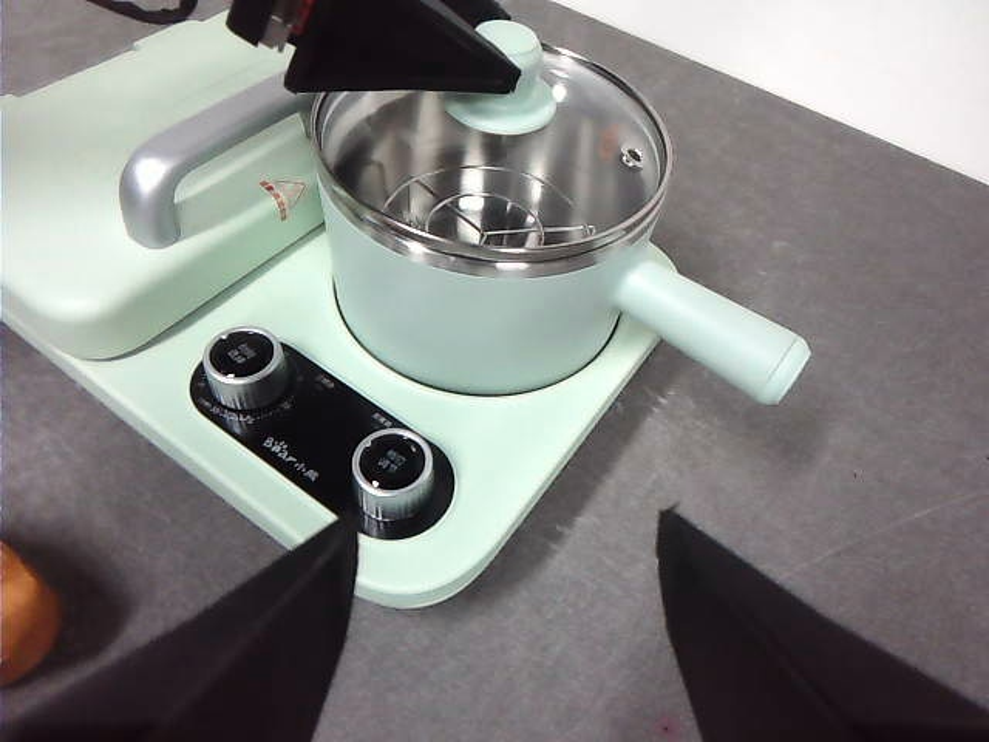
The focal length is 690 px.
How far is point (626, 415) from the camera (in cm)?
40.5
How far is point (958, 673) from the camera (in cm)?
33.1
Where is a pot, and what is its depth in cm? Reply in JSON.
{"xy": [438, 292], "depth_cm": 28.3}
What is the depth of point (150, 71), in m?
0.411
